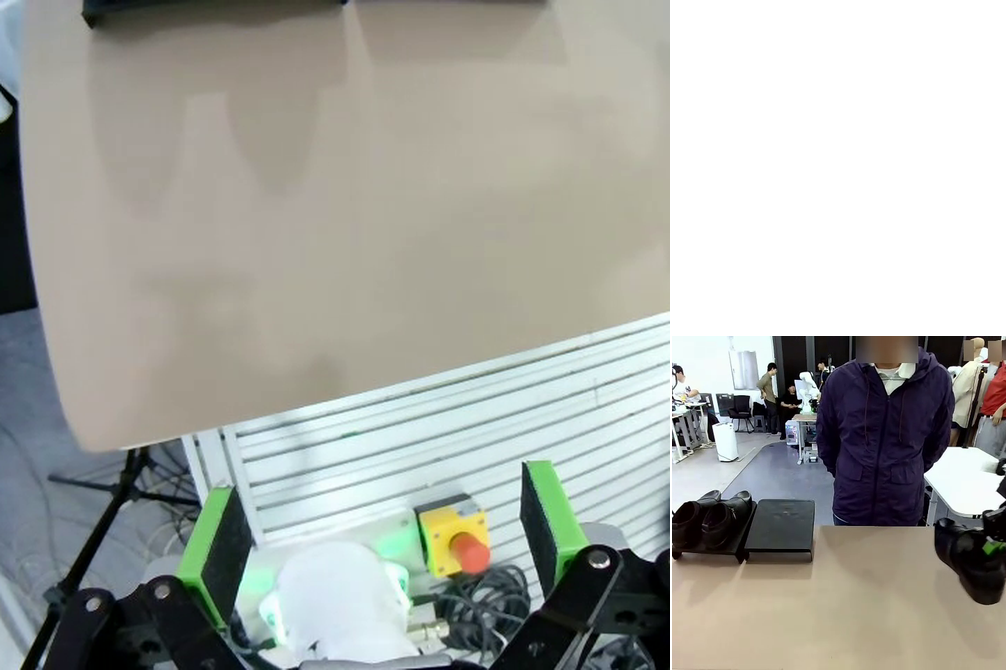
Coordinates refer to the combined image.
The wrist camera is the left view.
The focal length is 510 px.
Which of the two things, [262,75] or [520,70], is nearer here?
[262,75]

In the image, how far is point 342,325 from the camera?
42.0 centimetres

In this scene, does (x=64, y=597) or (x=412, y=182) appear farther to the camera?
(x=64, y=597)

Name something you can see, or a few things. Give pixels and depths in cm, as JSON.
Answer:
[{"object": "emergency-stop button", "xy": [457, 538], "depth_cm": 54.0}]

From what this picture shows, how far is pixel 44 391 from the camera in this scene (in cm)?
121.8

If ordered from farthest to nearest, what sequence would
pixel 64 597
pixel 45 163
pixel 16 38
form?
pixel 16 38, pixel 64 597, pixel 45 163

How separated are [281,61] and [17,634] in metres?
1.745

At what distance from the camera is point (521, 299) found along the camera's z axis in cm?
44.7

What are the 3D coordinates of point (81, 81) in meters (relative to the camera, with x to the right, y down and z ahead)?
(-0.222, -0.216, 0.360)

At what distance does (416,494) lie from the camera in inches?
23.44

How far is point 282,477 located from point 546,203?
409 mm

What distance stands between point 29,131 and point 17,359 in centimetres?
106.2

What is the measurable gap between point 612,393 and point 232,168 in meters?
0.575

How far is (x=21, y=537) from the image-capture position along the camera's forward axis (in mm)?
1228

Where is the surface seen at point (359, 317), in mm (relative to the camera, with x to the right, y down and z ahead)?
(20, -15, 421)

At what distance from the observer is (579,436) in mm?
632

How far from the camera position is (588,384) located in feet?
2.055

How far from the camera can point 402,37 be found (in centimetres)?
40.4
